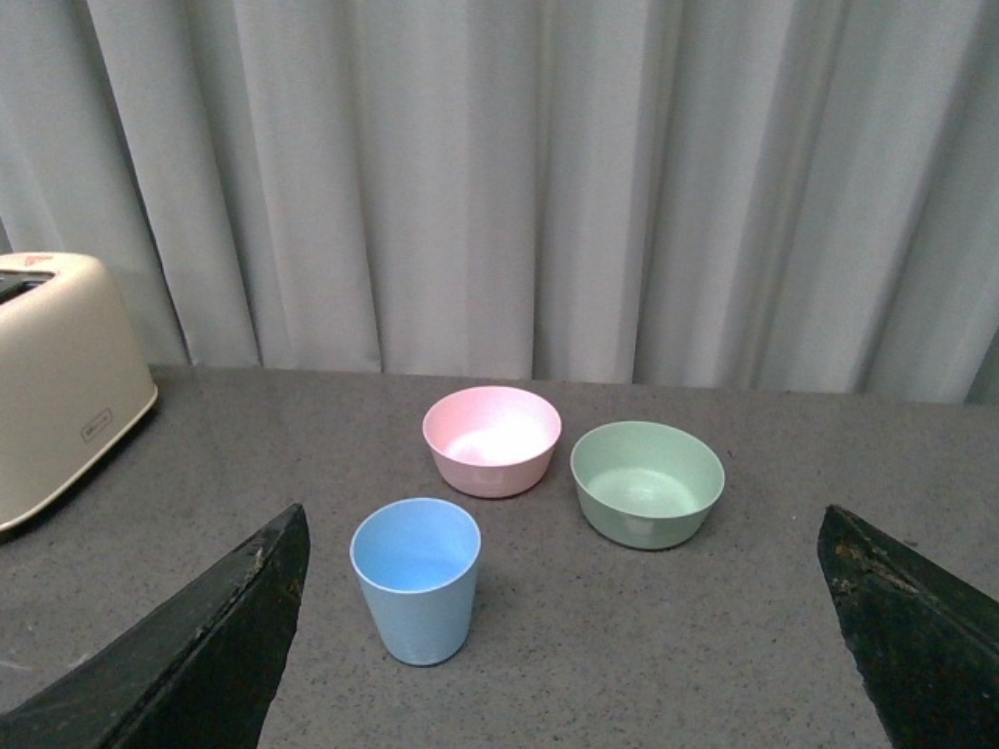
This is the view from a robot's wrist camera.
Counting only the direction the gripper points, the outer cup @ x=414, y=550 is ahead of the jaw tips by 22.4 cm.
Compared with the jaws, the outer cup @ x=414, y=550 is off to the left.
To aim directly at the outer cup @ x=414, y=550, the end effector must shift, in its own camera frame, down.
